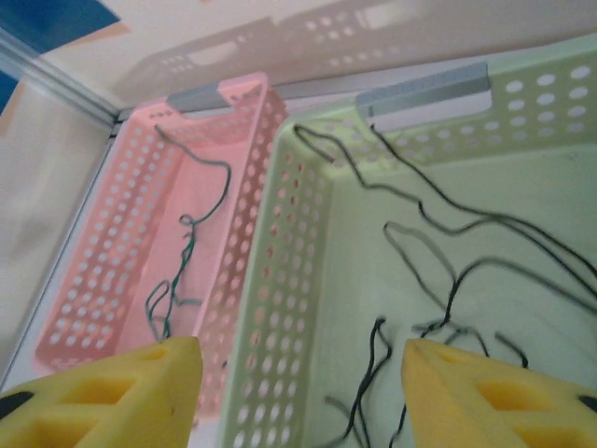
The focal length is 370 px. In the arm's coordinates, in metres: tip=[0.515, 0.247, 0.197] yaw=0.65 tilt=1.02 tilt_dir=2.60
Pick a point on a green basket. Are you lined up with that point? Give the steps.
Green basket: at (308, 187)
Where the gripper would land if lowered vertically: (442, 382)
Gap right in the picture ≈ -0.075 m
Gap up in the picture ≈ 0.145 m
Picture right, in the arm's axes = (cos(yaw), sin(yaw)) = (cos(0.65), sin(0.65)) = (0.796, 0.605)
Picture up, in the arm's axes = (-sin(yaw), cos(yaw)) = (-0.605, 0.796)
Move = gap right × picture right + gap up × picture up = -0.075 × (0.796, 0.605) + 0.145 × (-0.605, 0.796) = (-0.147, 0.070) m
New position = tip + move = (0.515, 0.247) + (-0.147, 0.070) = (0.368, 0.317) m
Distance to move = √((-0.147)² + 0.070²) = 0.163 m
Lined up (within 0.02 m)? 0.163 ≥ 0.02, so no
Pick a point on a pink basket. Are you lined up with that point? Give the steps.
Pink basket: at (103, 252)
Where the gripper would land if lowered vertically: (442, 382)
Gap right in the picture ≈ -0.323 m
Gap up in the picture ≈ 0.131 m
Picture right, in the arm's axes = (cos(yaw), sin(yaw)) = (cos(0.65), sin(0.65)) = (0.796, 0.605)
Picture up, in the arm's axes = (-sin(yaw), cos(yaw)) = (-0.605, 0.796)
Move = gap right × picture right + gap up × picture up = -0.323 × (0.796, 0.605) + 0.131 × (-0.605, 0.796) = (-0.336, -0.091) m
New position = tip + move = (0.515, 0.247) + (-0.336, -0.091) = (0.179, 0.156) m
Distance to move = √((-0.336)² + (-0.091)²) = 0.348 m
Lined up (within 0.02 m)? 0.348 ≥ 0.02, so no
